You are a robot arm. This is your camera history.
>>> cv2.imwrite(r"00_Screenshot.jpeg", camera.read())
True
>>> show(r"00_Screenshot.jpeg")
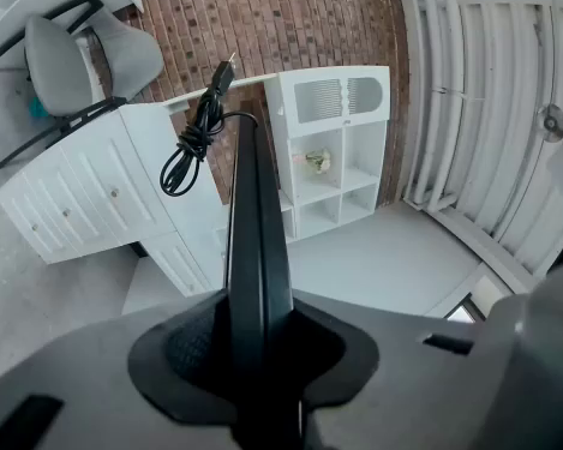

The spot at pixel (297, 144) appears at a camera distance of 1057 mm.
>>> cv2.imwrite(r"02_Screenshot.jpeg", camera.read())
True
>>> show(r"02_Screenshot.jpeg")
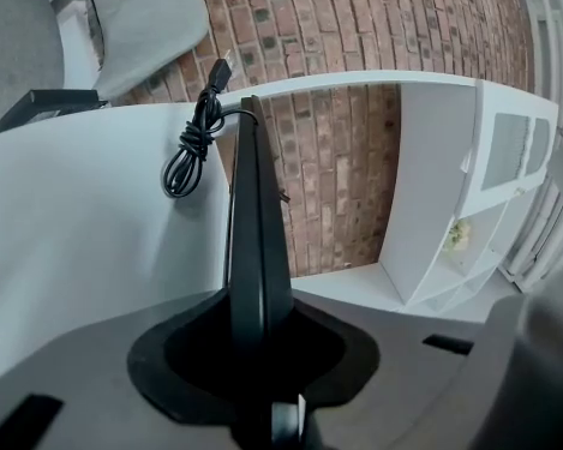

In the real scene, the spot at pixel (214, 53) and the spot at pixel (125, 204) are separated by 536 mm, point to point.
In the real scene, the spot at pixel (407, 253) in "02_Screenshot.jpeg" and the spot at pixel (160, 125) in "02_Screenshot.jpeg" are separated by 766 mm, point to point.
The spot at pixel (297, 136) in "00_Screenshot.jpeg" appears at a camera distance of 821 mm.
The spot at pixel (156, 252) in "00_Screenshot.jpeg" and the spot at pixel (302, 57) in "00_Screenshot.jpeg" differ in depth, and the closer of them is the spot at pixel (156, 252) in "00_Screenshot.jpeg".
